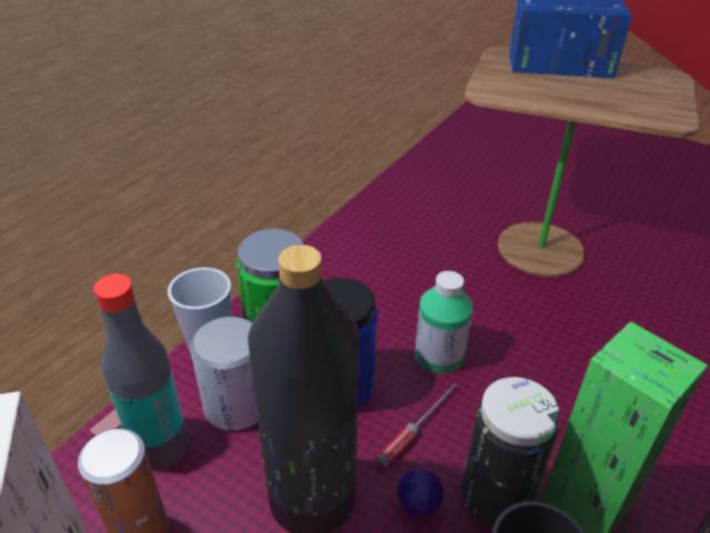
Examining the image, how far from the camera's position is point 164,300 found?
216.6cm

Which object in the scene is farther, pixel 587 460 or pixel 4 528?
pixel 587 460

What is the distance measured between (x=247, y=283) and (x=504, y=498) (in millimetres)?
352

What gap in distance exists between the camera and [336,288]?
696 mm

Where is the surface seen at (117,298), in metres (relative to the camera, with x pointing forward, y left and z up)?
(0.553, 0.201, -0.027)

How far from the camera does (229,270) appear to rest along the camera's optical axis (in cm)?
228.8

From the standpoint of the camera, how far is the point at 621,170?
1159mm

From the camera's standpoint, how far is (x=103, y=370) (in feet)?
1.988

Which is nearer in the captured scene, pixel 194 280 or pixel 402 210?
pixel 194 280

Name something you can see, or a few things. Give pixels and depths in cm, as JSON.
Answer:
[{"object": "ball", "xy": [421, 492], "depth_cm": 62.5}, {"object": "bottle", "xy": [140, 375], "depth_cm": 59.9}, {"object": "screwdriver", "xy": [404, 438], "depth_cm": 70.4}, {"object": "jar", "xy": [508, 448], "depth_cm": 56.0}]

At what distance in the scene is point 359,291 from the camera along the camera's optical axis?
0.693 m

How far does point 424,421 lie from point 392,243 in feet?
1.068

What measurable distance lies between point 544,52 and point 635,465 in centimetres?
50.6

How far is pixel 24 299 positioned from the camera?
216.1 cm

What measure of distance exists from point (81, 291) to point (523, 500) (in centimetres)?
191.7

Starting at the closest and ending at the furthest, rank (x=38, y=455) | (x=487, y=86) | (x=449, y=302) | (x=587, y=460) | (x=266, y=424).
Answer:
(x=38, y=455) < (x=266, y=424) < (x=587, y=460) < (x=449, y=302) < (x=487, y=86)

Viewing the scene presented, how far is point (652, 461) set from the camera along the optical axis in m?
0.588

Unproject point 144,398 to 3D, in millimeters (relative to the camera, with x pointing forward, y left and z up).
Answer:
(615, 197, -123)
